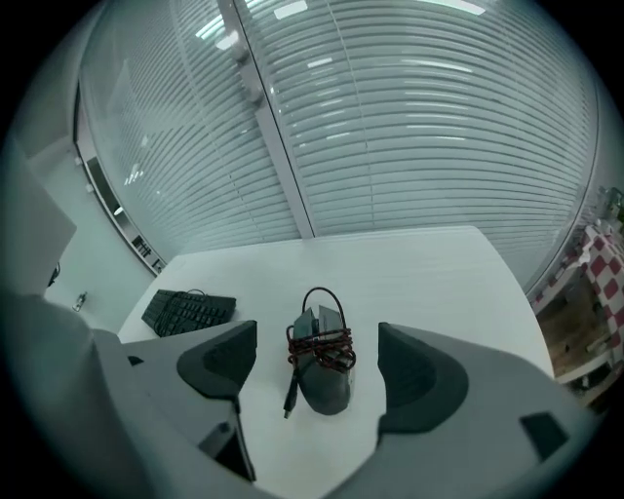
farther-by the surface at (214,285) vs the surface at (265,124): 10.8 centimetres
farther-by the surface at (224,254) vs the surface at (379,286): 23.4 centimetres
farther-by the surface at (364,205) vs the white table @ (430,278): 13.4 centimetres
